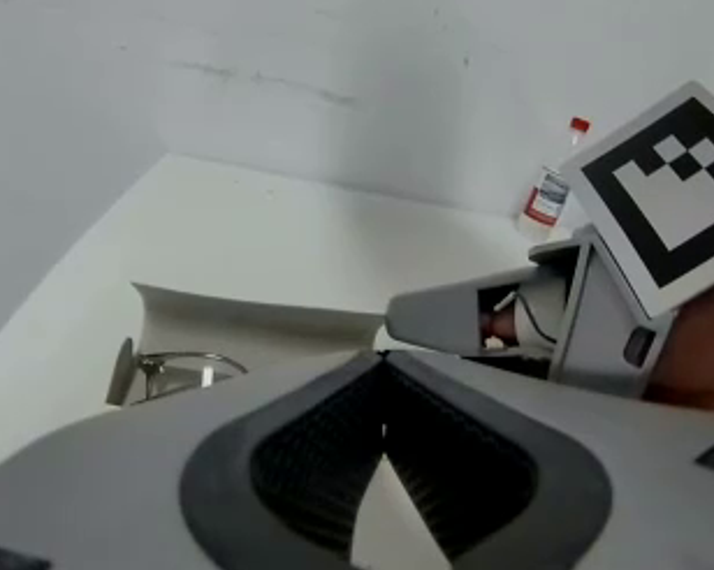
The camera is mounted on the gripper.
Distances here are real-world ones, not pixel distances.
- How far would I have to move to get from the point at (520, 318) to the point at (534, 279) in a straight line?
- 0.6 in
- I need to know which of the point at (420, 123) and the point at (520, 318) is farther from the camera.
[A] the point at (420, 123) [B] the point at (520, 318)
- A
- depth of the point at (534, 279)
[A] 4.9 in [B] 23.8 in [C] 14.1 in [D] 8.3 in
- A
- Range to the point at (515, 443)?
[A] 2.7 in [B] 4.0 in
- A
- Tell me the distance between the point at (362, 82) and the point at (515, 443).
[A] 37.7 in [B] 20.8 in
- B
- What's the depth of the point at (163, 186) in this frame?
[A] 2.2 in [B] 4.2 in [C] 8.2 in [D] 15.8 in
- D
